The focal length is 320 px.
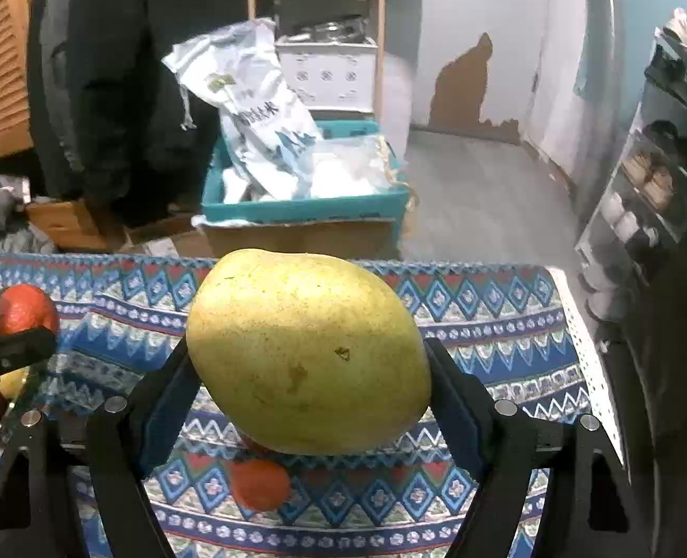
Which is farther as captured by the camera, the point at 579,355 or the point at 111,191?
the point at 111,191

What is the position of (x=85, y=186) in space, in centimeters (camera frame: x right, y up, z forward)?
(-53.0, 18.4, 49.3)

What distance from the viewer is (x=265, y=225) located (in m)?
0.518

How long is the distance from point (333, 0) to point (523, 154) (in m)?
1.287

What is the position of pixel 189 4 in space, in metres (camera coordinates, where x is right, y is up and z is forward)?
(-0.276, 0.514, 0.393)

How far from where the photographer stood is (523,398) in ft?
0.943

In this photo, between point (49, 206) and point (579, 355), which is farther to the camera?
point (49, 206)

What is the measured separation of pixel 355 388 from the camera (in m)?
0.086

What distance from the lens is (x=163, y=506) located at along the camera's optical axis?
0.660 feet

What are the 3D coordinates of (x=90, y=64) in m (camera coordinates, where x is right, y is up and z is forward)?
(-0.433, 0.370, 0.338)

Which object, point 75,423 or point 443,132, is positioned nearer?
point 75,423

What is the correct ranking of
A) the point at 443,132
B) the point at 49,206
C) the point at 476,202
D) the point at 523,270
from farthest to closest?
the point at 443,132, the point at 476,202, the point at 49,206, the point at 523,270

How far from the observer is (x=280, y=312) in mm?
85

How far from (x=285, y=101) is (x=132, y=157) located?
347 mm

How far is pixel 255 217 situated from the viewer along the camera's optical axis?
0.506 metres

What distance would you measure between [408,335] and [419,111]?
1.663 meters

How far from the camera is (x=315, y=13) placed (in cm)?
71.4

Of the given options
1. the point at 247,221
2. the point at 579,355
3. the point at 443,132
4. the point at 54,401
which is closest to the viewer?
the point at 54,401

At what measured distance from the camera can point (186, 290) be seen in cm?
34.2

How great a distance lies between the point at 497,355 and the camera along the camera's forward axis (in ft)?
1.067

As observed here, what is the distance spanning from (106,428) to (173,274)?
0.327 metres

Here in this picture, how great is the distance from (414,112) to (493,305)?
141.8 centimetres

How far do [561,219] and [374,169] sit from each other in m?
1.080
